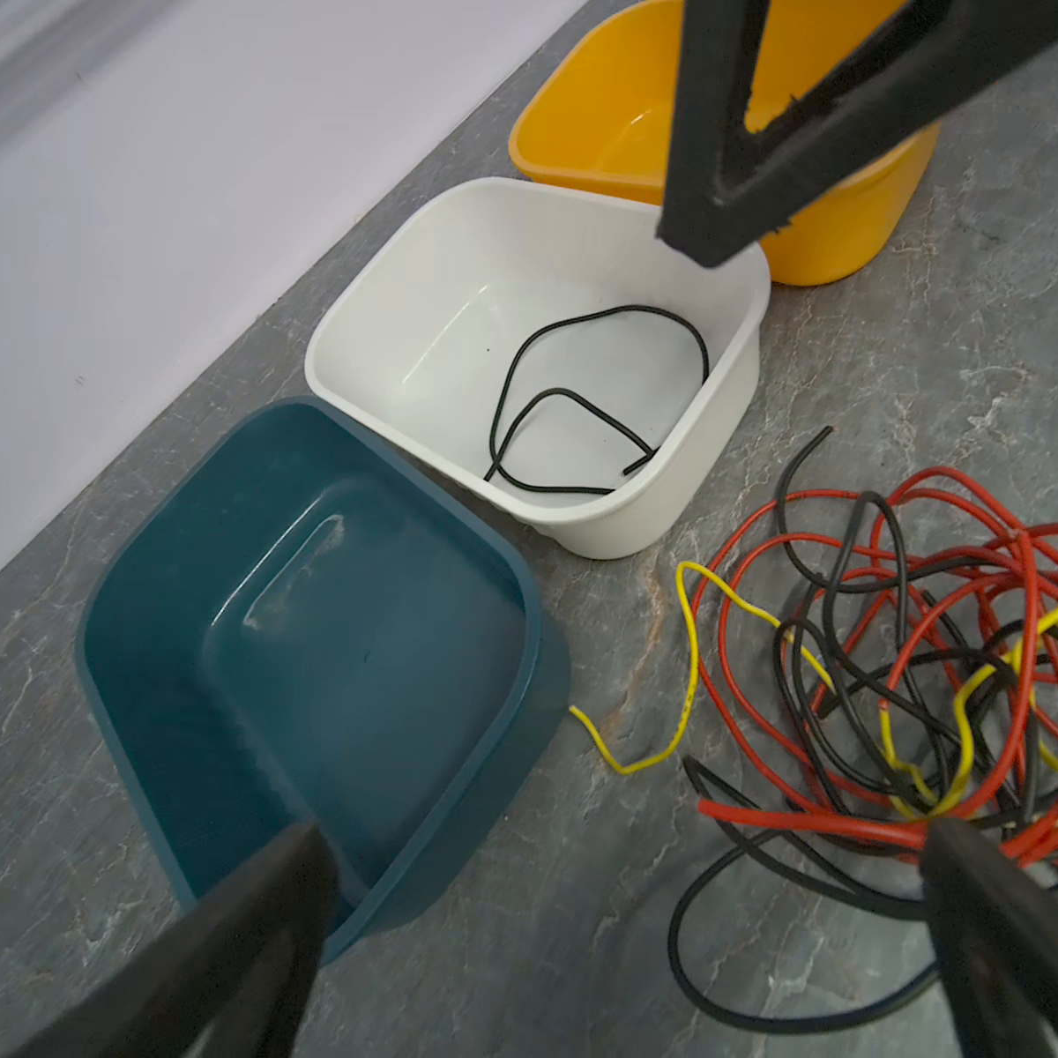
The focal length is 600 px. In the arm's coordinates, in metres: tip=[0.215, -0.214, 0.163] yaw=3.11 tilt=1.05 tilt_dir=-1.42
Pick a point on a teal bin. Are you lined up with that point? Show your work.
Teal bin: pixel (324, 648)
Where the gripper would land if it went straight down: (736, 895)
Offset right in the picture: about -0.208 m
Offset up in the picture: about 0.110 m
Picture right, in the arm's axes = (cos(yaw), sin(yaw)) = (cos(3.11), sin(3.11)) = (-1.000, 0.032)
Picture up, in the arm's axes = (-sin(yaw), cos(yaw)) = (-0.032, -1.000)
Move = offset right * picture right + offset up * picture up = -0.208 * (-1.000, 0.032) + 0.110 * (-0.032, -1.000) = (0.204, -0.117) m
Goal = tip + move = (0.215, -0.214) + (0.204, -0.117) = (0.419, -0.331) m
Length of the move = sqrt(0.204^2 + (-0.117)^2) = 0.235 m
Lined up (within 0.02 m)? 0.235 >= 0.02, so no
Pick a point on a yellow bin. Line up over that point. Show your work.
Yellow bin: pixel (588, 137)
Where the gripper would land if it went straight down: (736, 895)
Offset right in the picture: about -0.048 m
Offset up in the picture: about 0.433 m
Picture right, in the arm's axes = (cos(yaw), sin(yaw)) = (cos(3.11), sin(3.11)) = (-1.000, 0.032)
Picture up, in the arm's axes = (-sin(yaw), cos(yaw)) = (-0.032, -1.000)
Move = offset right * picture right + offset up * picture up = -0.048 * (-1.000, 0.032) + 0.433 * (-0.032, -1.000) = (0.034, -0.435) m
Goal = tip + move = (0.215, -0.214) + (0.034, -0.435) = (0.249, -0.649) m
Length of the move = sqrt(0.034^2 + (-0.435)^2) = 0.436 m
Lined up already (within 0.02 m)? 0.436 >= 0.02, so no
